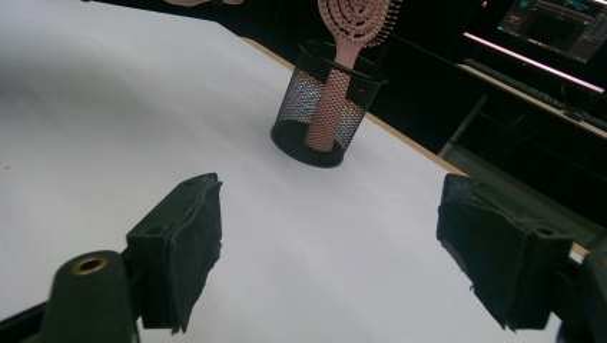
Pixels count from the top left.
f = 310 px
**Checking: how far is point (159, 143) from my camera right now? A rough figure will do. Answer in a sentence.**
The camera is 25 centimeters from point (159, 143).

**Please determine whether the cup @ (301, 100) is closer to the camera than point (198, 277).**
nope

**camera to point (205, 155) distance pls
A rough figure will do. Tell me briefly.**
Maybe 26 centimeters.

